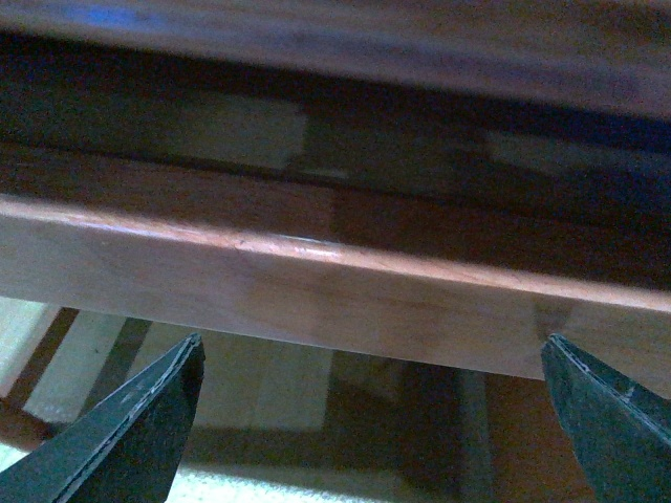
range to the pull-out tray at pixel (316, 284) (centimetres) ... 10.1
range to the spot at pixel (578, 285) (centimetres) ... 9.4
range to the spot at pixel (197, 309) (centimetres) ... 11.8
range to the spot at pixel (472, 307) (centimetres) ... 10.0
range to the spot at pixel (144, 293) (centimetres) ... 11.7
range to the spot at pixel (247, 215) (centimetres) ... 9.9
